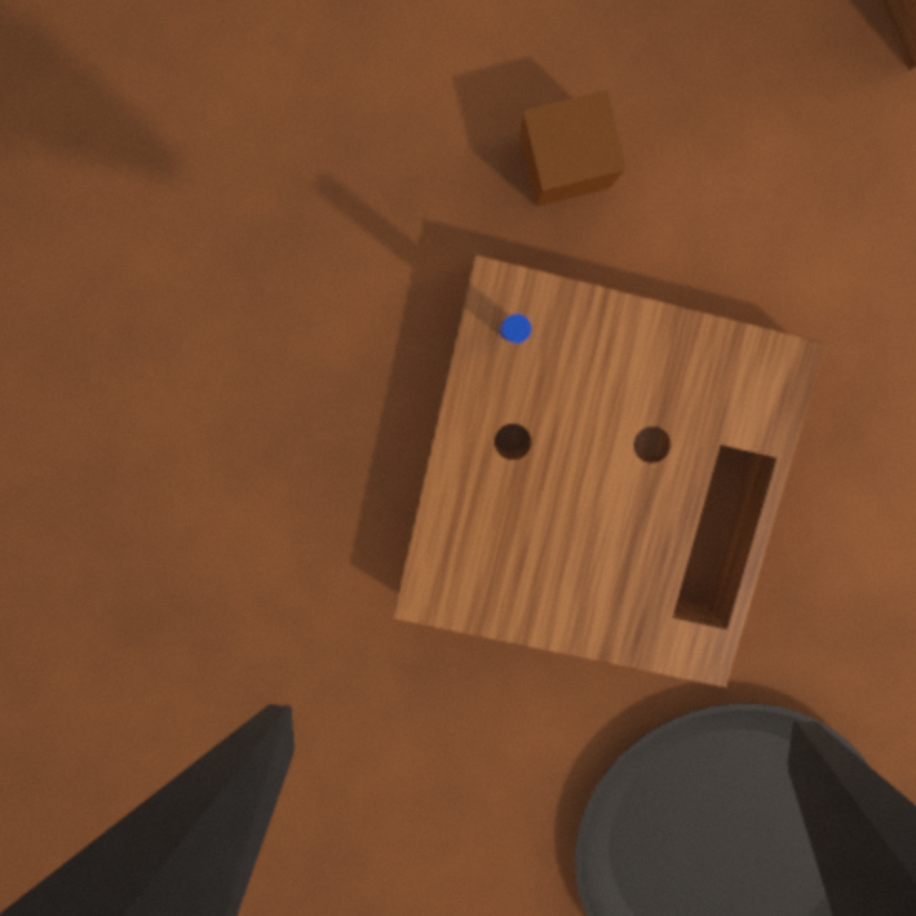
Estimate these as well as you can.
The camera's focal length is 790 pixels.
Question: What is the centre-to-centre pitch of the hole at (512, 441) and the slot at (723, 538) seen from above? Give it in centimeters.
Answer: 8.6 cm.

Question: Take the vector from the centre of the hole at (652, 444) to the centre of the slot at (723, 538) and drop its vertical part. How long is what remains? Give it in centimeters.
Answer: 4.5 cm.

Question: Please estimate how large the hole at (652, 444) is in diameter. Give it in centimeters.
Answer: 1.4 cm.

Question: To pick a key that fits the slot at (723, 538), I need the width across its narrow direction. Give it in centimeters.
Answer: 2.2 cm.

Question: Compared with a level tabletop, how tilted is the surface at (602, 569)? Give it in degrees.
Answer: 0°.

